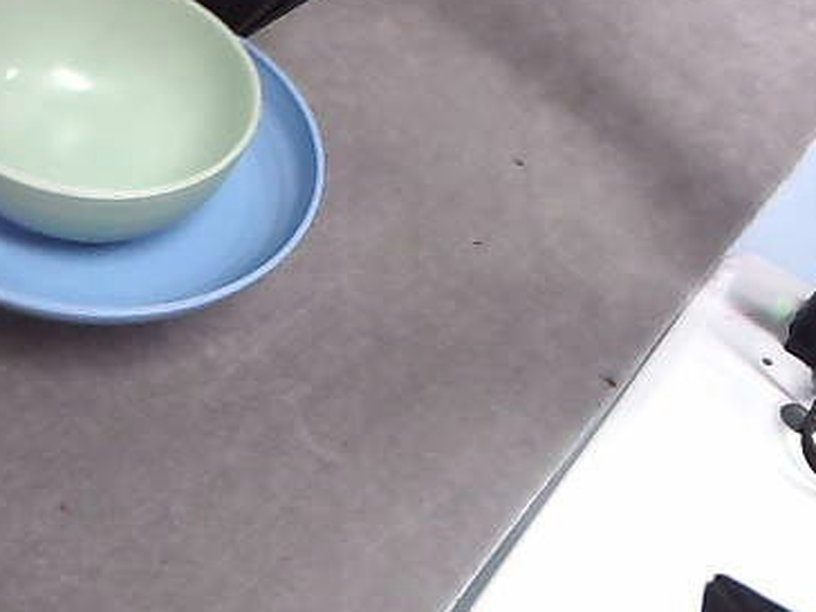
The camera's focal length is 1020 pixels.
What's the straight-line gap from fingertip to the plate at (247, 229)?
376 mm

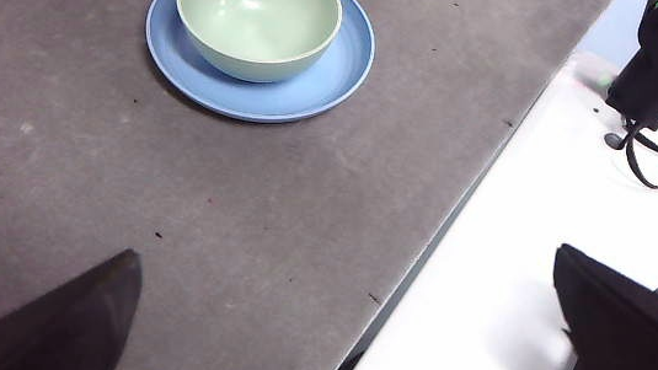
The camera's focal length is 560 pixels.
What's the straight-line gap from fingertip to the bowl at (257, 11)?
433 mm

